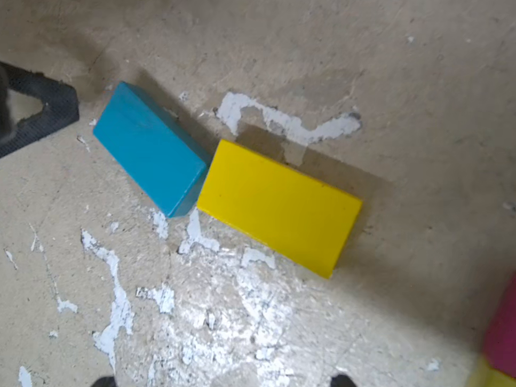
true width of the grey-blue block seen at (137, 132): 0.032 meters
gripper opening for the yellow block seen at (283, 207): 0.029 meters
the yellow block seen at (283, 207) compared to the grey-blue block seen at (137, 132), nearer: The yellow block
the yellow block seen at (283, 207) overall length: 0.060 meters
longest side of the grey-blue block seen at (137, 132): 0.062 meters
